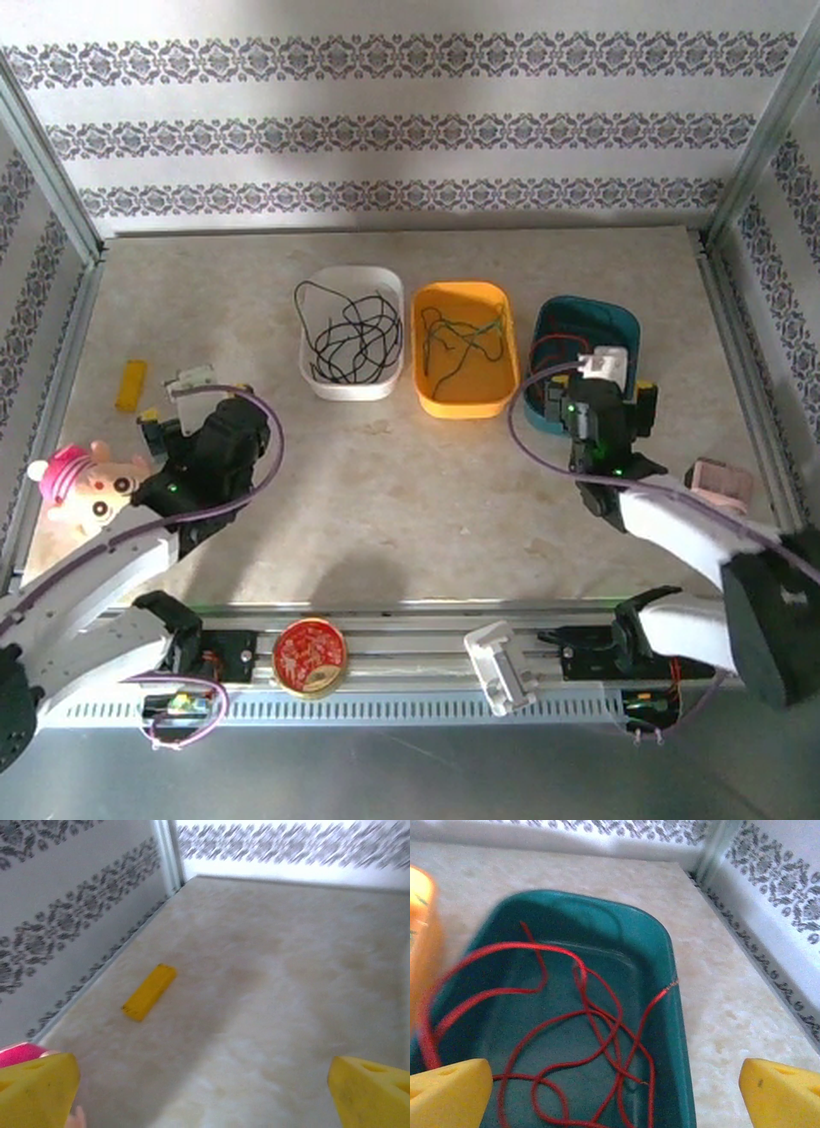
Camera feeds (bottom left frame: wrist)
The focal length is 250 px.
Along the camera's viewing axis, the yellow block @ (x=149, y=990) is 0.35 metres out.
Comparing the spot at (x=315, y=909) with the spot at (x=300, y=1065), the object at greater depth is the spot at (x=315, y=909).
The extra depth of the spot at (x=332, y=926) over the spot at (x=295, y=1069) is 0.15 metres.
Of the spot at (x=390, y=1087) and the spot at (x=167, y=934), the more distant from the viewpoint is the spot at (x=167, y=934).
